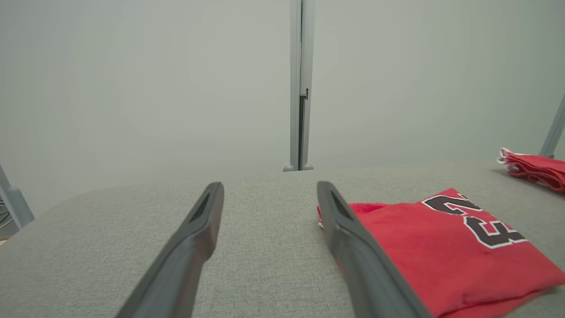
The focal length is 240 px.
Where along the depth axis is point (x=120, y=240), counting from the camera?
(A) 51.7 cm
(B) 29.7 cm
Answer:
B
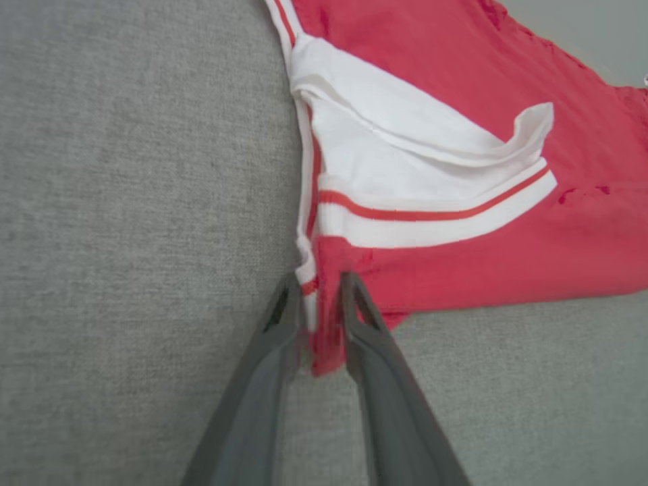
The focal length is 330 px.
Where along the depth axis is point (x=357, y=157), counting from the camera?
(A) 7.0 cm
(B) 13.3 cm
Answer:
B
